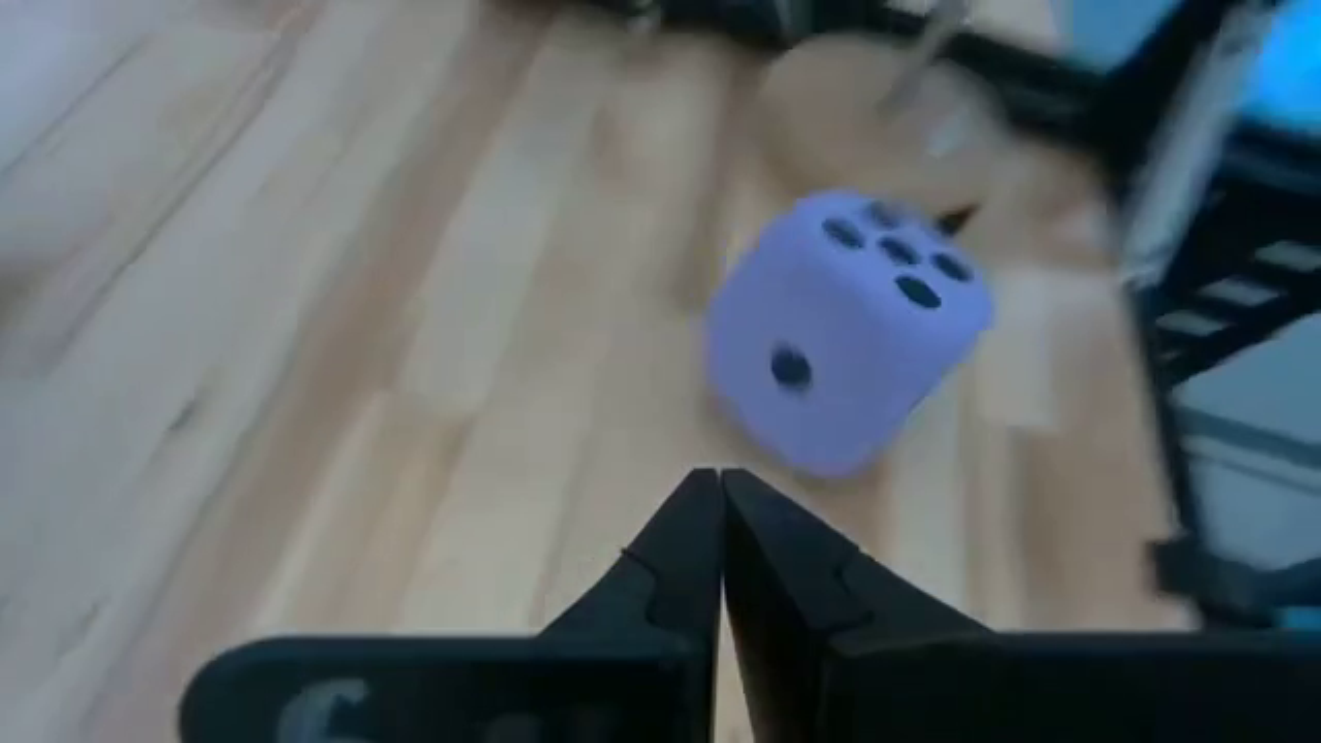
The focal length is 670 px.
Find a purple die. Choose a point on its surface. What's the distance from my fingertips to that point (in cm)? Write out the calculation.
Where the fingertips would meet: at (726, 494), depth ≈ 11.0 cm
Purple die: at (851, 306), depth ≈ 22.7 cm
Ahead = object depth - fingertip depth = 22.7 - 11.0 = 11.7 cm
Right of the fingertips ≈ 5.3 cm
Down from the fingertips ≈ -4.3 cm
Straight-line distance = √(ahead² + right² + down²) = √(11.7² + 5.3² + (-4.3)²) = 13.5 cm
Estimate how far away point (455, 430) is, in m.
0.27
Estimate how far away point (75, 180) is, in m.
0.29
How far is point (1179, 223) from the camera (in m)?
0.38
